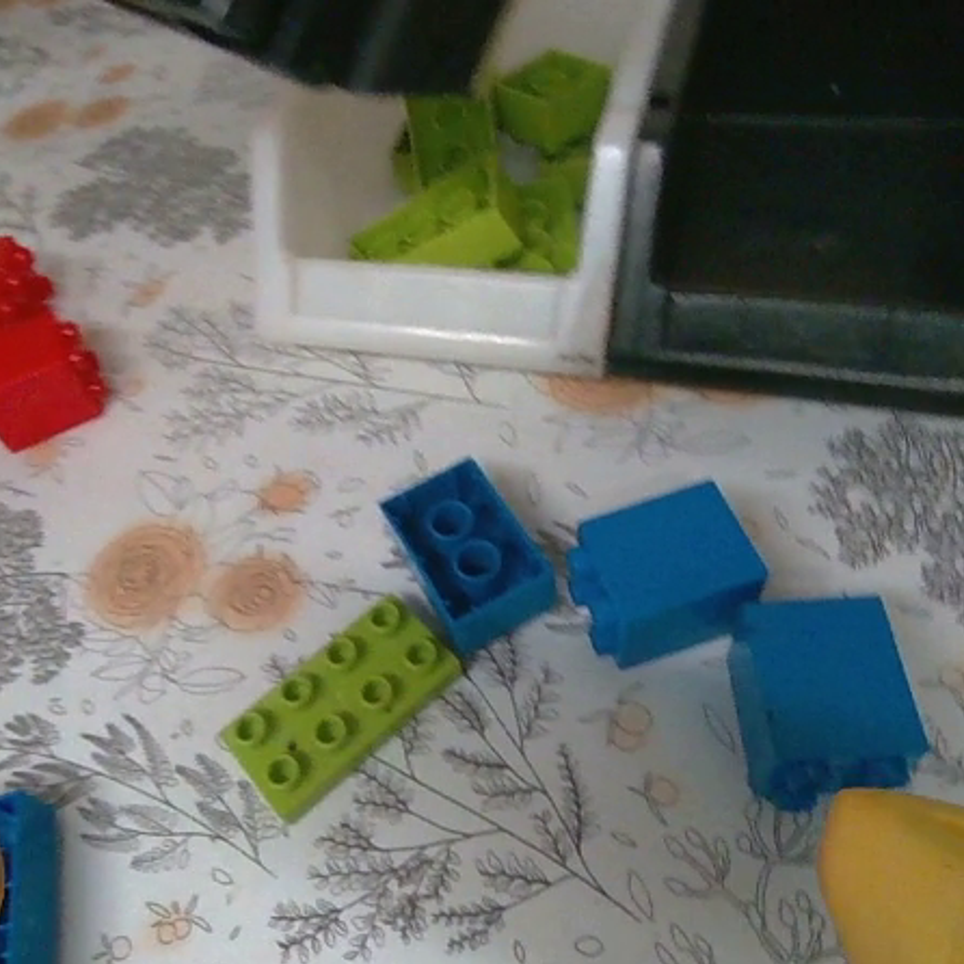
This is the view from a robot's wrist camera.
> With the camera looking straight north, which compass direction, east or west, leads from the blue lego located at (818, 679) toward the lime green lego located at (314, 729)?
west
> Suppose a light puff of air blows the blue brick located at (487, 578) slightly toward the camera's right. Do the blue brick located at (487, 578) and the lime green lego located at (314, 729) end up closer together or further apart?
further apart
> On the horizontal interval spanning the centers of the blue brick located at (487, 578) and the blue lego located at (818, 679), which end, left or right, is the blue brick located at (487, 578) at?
left
